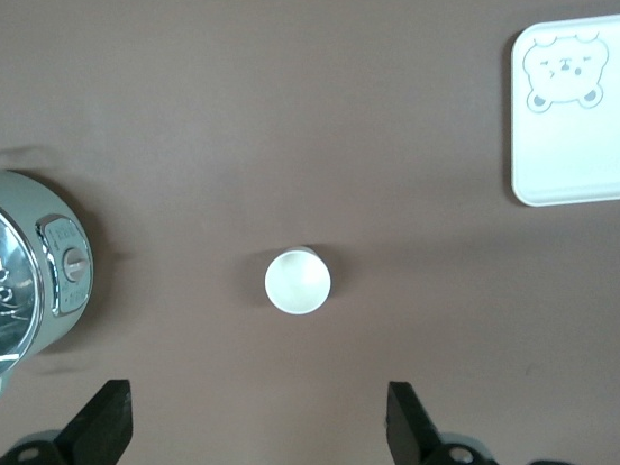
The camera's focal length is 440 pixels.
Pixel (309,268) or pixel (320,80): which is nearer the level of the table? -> Pixel (320,80) is lower.
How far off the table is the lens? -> The camera is at 57.8 centimetres.
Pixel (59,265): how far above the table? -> Its height is 10.3 centimetres.
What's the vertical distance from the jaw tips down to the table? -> The drop is 42.8 centimetres.
